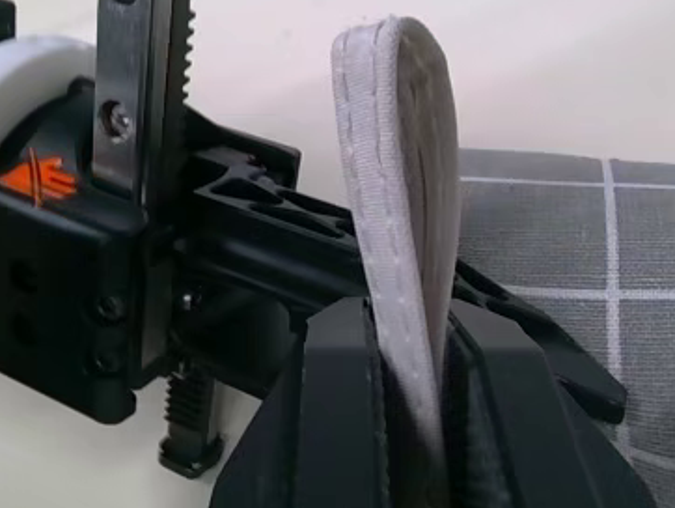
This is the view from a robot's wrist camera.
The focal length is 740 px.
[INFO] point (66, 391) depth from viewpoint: 12.1 cm
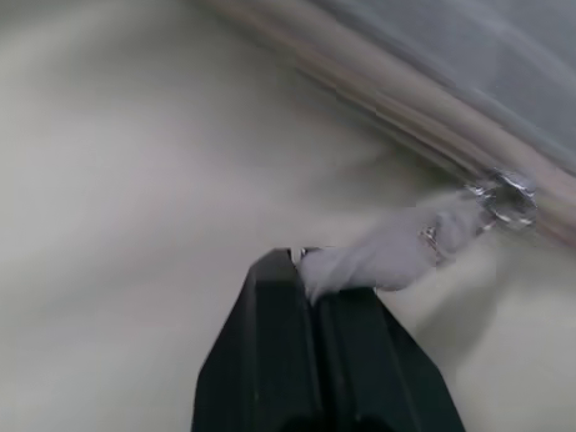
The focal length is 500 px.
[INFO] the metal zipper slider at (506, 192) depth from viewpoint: 10.0 cm
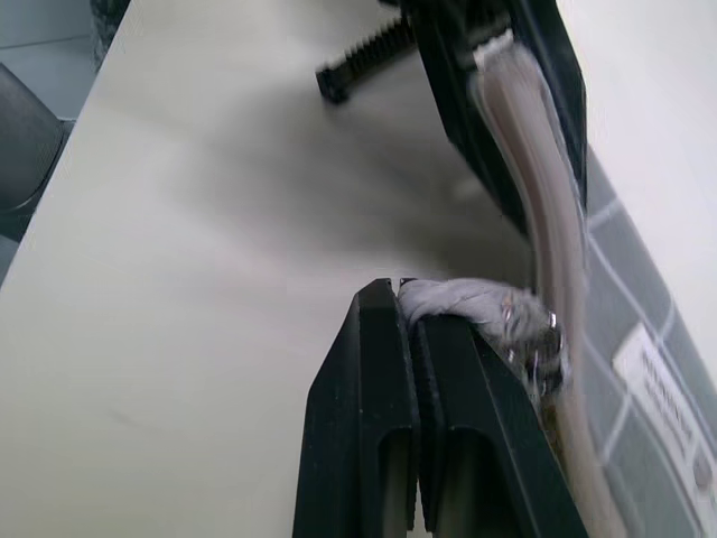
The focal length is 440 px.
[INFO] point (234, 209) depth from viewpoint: 13.0 cm
